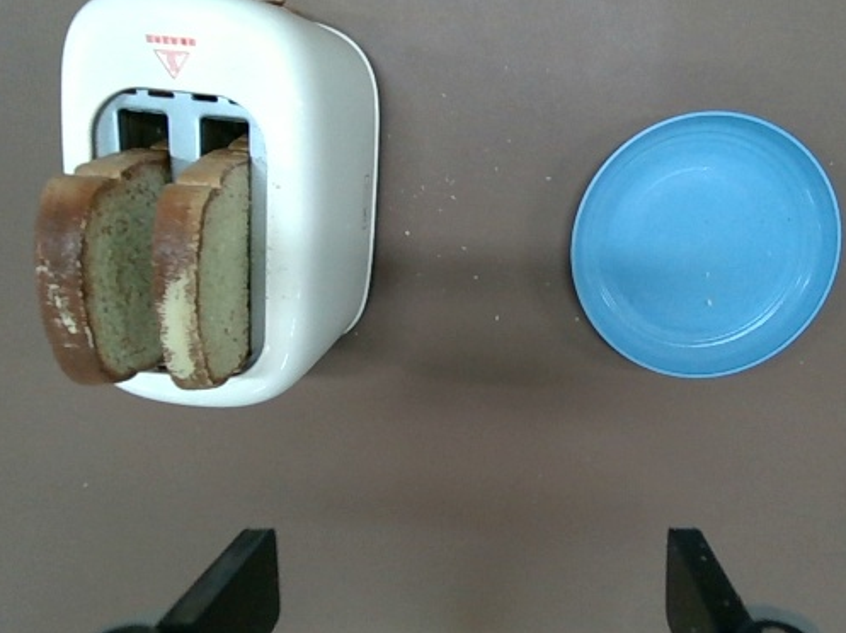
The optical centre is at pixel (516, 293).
Relative to the camera, what is the 3D location of the bread slice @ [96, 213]? Give three values in centimetres along the axes x forward, y left, z up. [27.8, 17.9, 3.4]
